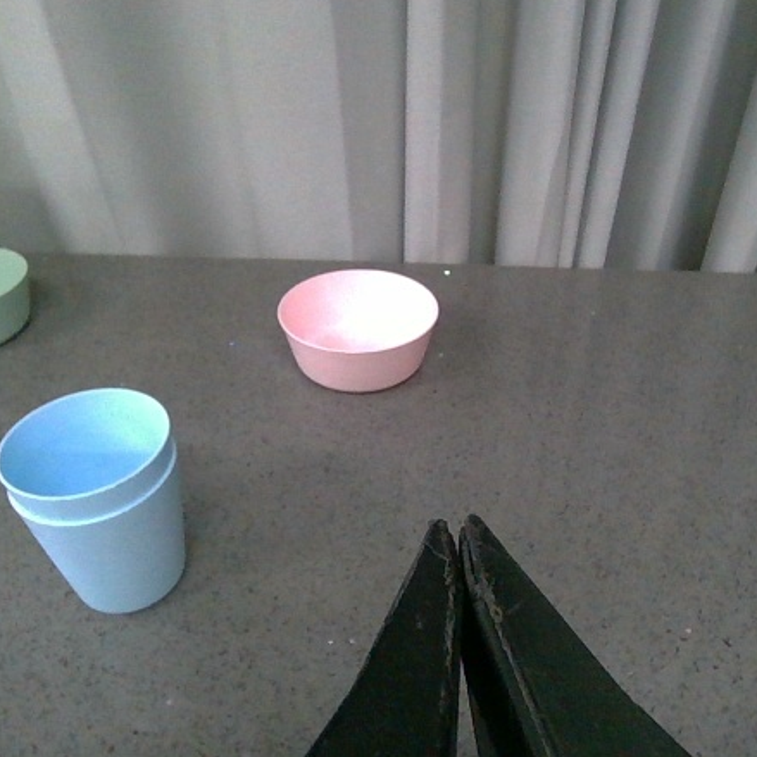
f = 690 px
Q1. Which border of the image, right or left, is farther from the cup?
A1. Right

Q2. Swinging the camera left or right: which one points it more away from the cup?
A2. Right

